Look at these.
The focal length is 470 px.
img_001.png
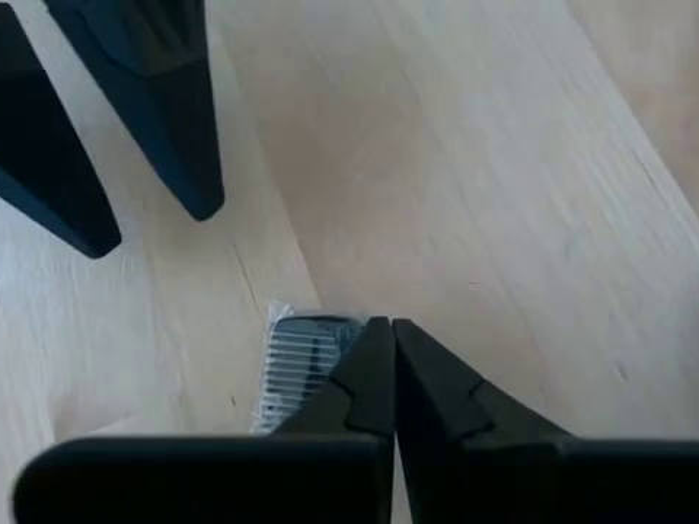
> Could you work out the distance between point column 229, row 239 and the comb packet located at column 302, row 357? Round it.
4 cm.
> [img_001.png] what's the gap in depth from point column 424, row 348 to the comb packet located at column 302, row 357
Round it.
4 cm.
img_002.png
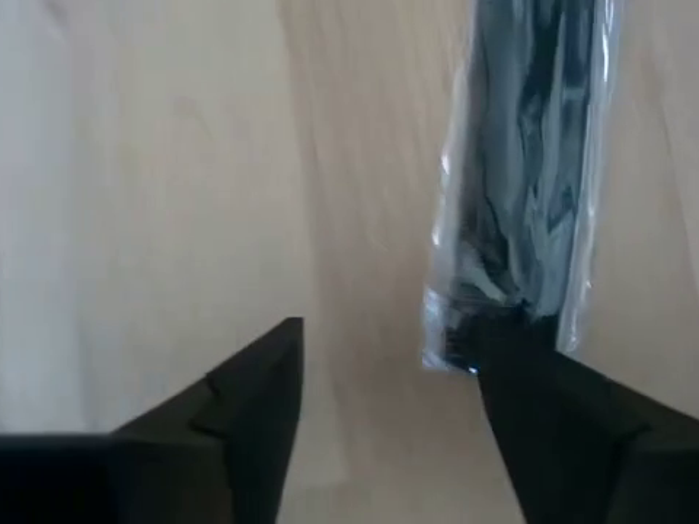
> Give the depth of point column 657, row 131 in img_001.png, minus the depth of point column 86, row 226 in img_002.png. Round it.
-2 cm.
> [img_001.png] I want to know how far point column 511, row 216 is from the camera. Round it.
12 cm.
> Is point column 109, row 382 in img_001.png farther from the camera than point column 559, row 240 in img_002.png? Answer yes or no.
Yes.
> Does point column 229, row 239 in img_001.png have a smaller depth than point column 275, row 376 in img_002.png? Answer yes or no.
No.
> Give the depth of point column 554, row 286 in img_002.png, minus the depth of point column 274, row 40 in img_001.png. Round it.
-3 cm.
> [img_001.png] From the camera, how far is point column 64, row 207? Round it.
12 cm.
